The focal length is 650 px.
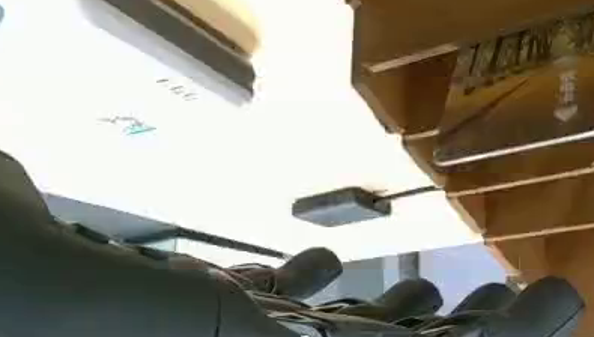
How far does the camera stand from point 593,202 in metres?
0.185

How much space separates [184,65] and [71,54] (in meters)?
0.045

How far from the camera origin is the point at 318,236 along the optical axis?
0.696 m

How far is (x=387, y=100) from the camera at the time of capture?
0.572 ft

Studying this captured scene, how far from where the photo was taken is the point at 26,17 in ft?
0.881

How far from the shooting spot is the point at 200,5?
11.58 inches

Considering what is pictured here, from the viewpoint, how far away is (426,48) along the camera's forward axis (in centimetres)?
15.3

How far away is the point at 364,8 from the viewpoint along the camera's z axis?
0.173 metres

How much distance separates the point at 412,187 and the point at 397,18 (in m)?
0.369

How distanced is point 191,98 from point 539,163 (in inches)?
7.45

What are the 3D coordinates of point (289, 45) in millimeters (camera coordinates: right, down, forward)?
(-3, -60, 319)

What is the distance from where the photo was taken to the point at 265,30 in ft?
1.011

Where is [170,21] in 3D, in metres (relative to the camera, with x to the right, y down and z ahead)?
(-0.052, -0.063, 0.290)

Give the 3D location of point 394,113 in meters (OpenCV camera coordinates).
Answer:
(0.027, -0.015, 0.176)

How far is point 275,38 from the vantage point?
31.3 cm

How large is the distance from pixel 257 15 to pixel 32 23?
88 millimetres
